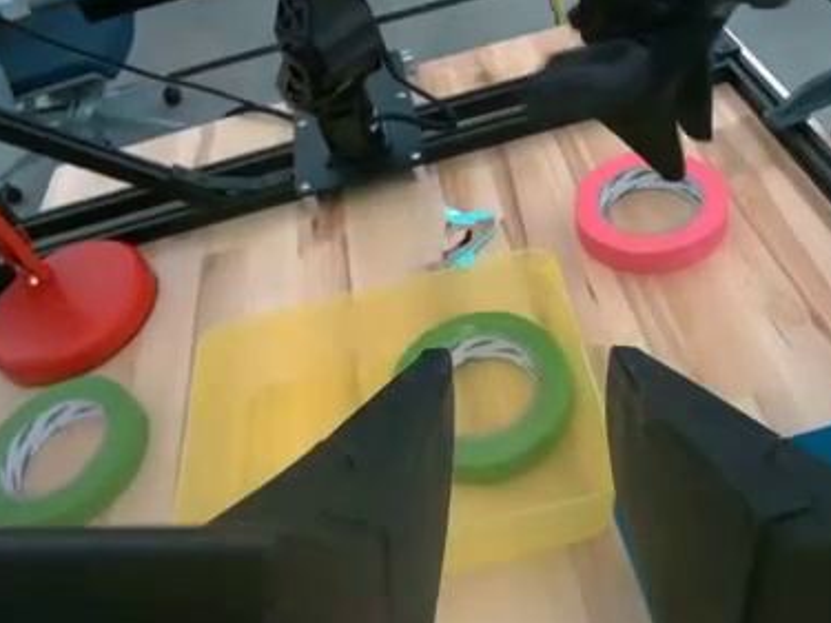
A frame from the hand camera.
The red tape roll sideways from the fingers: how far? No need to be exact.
110 millimetres to the right to line up with the red tape roll.
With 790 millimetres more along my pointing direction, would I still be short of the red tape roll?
no
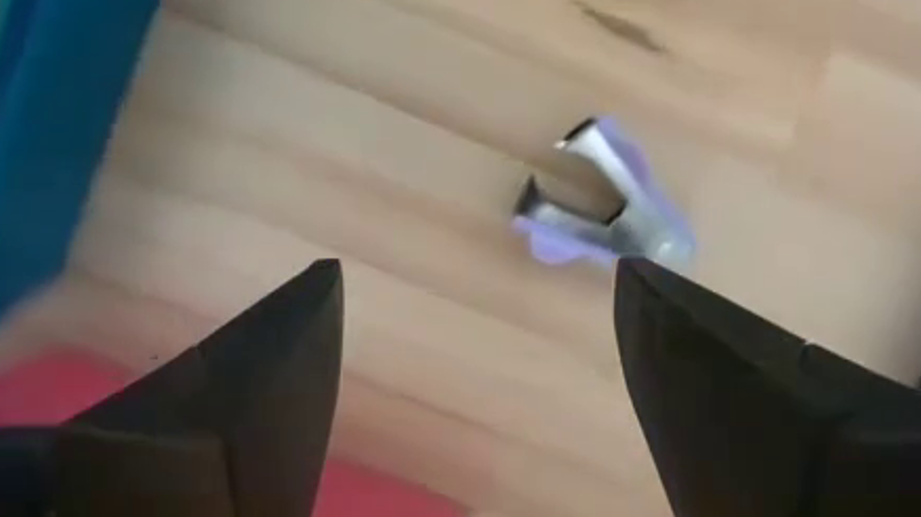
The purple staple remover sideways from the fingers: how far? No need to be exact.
57 millimetres to the right to line up with the purple staple remover.
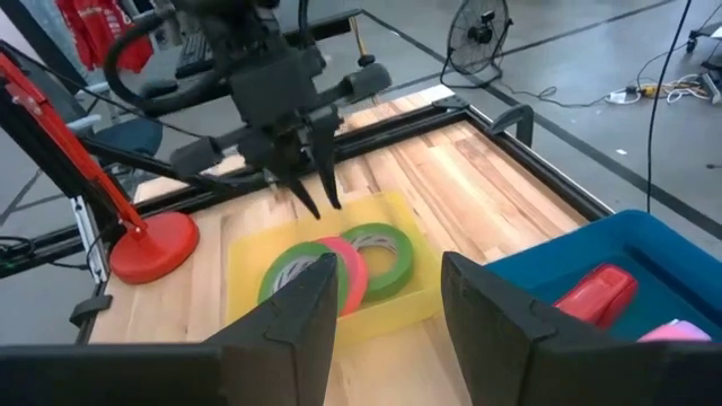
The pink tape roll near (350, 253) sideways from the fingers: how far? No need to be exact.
21 millimetres to the left to line up with the pink tape roll near (350, 253).
